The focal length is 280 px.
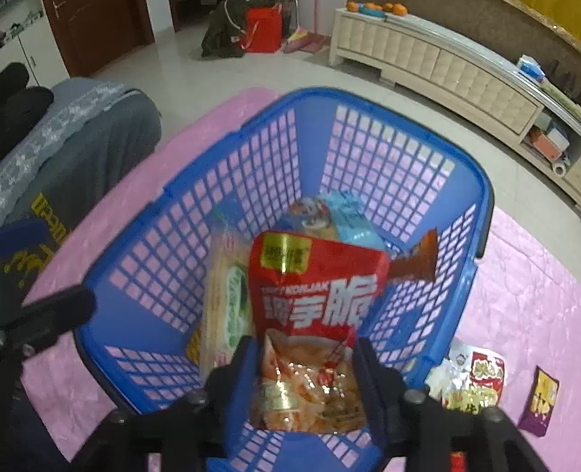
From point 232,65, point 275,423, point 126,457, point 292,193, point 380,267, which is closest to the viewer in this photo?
point 126,457

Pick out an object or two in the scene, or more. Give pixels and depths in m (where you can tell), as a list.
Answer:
- pale green-labelled packet (231, 305): 0.185 m
- light blue packet (344, 223): 0.236 m
- brown wrapper (417, 255): 0.176 m
- red snack bag (313, 308): 0.102 m
- red-and-white packet (480, 381): 0.190 m
- purple packet (541, 400)

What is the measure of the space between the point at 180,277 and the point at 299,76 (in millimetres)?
1416

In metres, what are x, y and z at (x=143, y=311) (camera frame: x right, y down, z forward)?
(-0.102, 0.049, 0.168)

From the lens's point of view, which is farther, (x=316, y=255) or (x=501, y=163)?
(x=501, y=163)

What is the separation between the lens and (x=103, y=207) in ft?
1.014

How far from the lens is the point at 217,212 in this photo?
0.664 ft

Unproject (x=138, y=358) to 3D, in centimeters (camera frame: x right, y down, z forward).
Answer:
(-9.3, 7.1, 13.8)

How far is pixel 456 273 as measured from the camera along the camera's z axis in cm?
13.1

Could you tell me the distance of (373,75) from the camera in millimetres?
1300

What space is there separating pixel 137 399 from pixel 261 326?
0.068 m

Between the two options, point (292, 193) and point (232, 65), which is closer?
point (292, 193)

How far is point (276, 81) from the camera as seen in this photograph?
1.274 meters

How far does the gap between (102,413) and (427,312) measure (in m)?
0.293

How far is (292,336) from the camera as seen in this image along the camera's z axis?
0.339 ft

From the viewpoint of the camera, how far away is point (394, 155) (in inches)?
8.58

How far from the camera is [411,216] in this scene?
0.243 metres

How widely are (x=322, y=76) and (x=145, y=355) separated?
4.907ft
